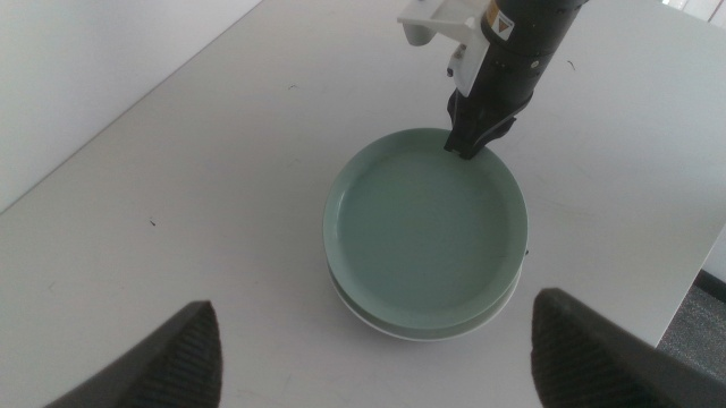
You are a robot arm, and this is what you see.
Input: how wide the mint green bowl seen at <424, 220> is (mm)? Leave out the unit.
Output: 172
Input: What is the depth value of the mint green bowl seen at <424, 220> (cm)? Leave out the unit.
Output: 45.9
